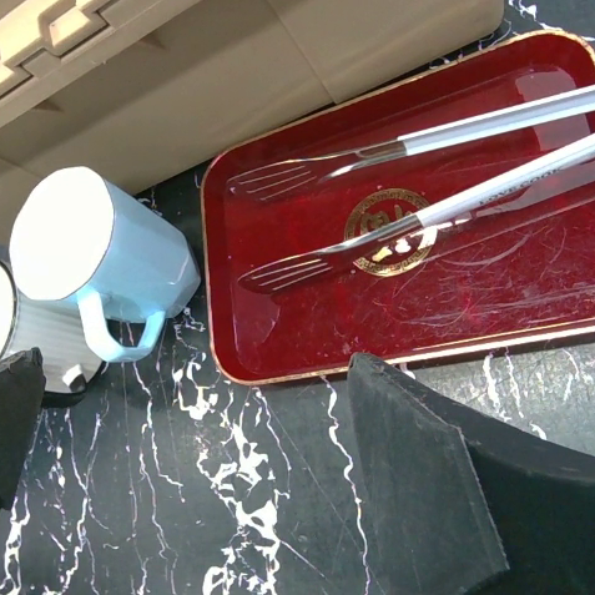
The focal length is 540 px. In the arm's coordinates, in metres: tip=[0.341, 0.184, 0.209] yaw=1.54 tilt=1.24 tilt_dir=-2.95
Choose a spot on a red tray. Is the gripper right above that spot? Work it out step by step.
Red tray: pixel (546, 271)
Spot straight below the gripper: (385, 415)
Error right in the picture ≈ 0.091 m
Error up in the picture ≈ 0.069 m
Picture right, in the arm's axes = (cos(yaw), sin(yaw)) = (cos(1.54), sin(1.54)) = (0.031, 1.000)
Picture up, in the arm's axes = (-sin(yaw), cos(yaw)) = (-1.000, 0.031)
Move = error right * picture right + error up * picture up = 0.091 * (0.031, 1.000) + 0.069 * (-1.000, 0.031) = (-0.066, 0.093) m
New position = tip + move = (0.341, 0.184) + (-0.066, 0.093) = (0.275, 0.277) m
Distance to move = sqrt((-0.066)^2 + 0.093^2) = 0.114 m
Lined up (within 0.02 m)? 0.114 >= 0.02, so no
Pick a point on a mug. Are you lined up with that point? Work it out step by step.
Mug: pixel (99, 255)
Spot straight below the gripper: (385, 415)
Error right in the picture ≈ -0.115 m
Error up in the picture ≈ 0.085 m
Picture right, in the arm's axes = (cos(yaw), sin(yaw)) = (cos(1.54), sin(1.54)) = (0.031, 1.000)
Picture up, in the arm's axes = (-sin(yaw), cos(yaw)) = (-1.000, 0.031)
Move = error right * picture right + error up * picture up = -0.115 * (0.031, 1.000) + 0.085 * (-1.000, 0.031) = (-0.089, -0.112) m
New position = tip + move = (0.341, 0.184) + (-0.089, -0.112) = (0.252, 0.072) m
Distance to move = sqrt((-0.089)^2 + (-0.112)^2) = 0.143 m
Lined up (within 0.02 m)? 0.143 >= 0.02, so no
